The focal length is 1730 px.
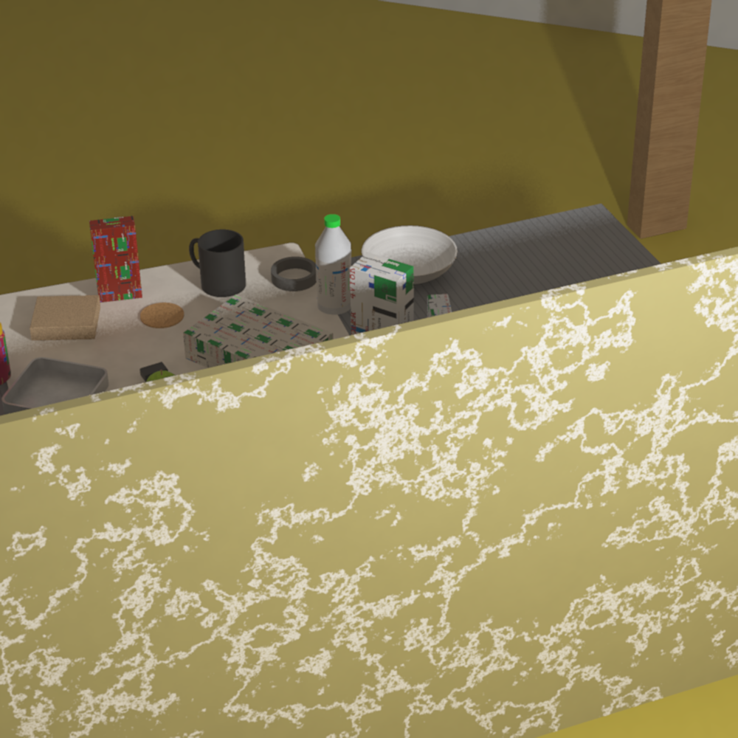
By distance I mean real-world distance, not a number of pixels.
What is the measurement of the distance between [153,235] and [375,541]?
2177 millimetres

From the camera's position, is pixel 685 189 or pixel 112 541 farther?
pixel 685 189

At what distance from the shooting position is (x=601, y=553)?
3.11m

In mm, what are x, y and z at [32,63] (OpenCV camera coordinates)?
(-1122, -1019, 5774)

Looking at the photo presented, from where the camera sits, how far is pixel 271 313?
10.690ft

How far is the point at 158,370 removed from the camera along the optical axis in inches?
125.34

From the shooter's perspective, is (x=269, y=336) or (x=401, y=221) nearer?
(x=269, y=336)

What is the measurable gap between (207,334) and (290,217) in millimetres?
1779

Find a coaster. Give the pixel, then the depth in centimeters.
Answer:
(161, 315), 335.7 centimeters

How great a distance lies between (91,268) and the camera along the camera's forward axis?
473.2 centimetres

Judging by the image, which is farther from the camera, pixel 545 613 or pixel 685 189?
pixel 685 189

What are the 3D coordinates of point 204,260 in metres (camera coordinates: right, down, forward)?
(-0.322, -0.211, 3.379)

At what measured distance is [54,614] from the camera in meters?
2.71

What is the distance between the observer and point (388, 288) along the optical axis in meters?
3.18

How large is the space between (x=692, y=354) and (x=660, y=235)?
1.97 metres

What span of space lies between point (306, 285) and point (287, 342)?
27.6 cm

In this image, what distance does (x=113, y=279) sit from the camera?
337.7 centimetres

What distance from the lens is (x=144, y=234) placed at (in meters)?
4.87
